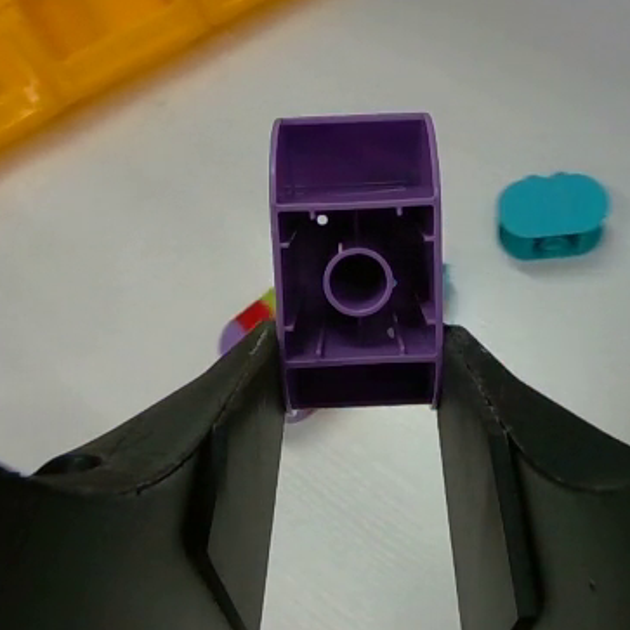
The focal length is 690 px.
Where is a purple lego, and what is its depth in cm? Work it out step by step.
Location: (353, 179)
Edges: (352, 117), (363, 405)
Span in the image = √((363 − 352)² + (405 − 117)²) = 288 px
Physical span ≈ 5.7 cm
Distance from the camera = focal length × physical span ÷ span in the image = 690 × 5.7 ÷ 288 = 13.7 cm
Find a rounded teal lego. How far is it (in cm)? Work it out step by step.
Location: (549, 214)
Edges: (498, 216), (606, 216)
Span in the image = 606 − 498 = 108 px
Physical span ≈ 5.9 cm
Distance from the camera = focal length × physical span ÷ span in the image = 690 × 5.9 ÷ 108 = 37.7 cm
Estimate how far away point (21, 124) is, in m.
0.489
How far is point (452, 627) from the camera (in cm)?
32.8
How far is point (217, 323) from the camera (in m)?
0.423
